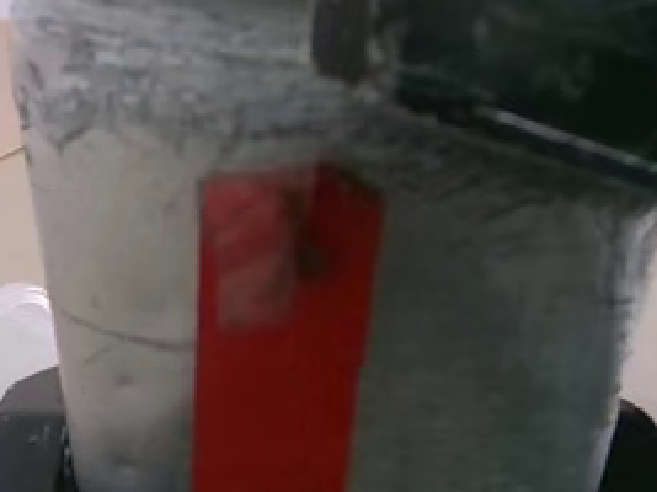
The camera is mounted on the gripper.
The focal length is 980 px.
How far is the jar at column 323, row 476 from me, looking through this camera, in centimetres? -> 5.9 centimetres
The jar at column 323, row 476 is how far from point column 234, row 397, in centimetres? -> 0.7 centimetres
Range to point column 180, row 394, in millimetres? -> 60 millimetres
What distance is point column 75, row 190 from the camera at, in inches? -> 2.3 inches
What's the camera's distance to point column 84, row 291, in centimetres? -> 6.1 centimetres
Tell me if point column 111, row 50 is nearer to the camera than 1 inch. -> No
